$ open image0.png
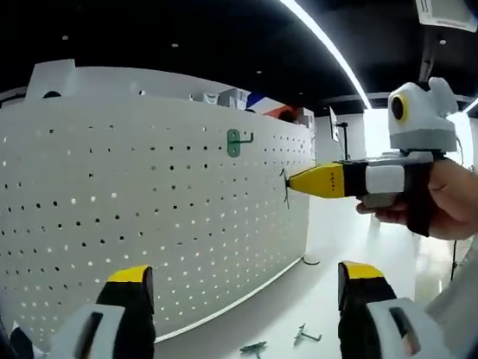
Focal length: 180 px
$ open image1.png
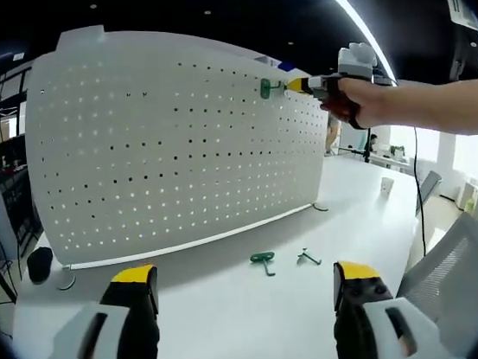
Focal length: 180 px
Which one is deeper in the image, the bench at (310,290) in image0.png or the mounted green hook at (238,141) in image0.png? The bench
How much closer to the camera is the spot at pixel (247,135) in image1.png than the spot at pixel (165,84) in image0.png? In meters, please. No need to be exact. 2.1 metres
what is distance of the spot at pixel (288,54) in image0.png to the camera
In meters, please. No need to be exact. Approx. 2.5 metres
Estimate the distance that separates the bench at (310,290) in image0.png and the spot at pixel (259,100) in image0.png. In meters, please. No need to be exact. Approx. 4.2 metres
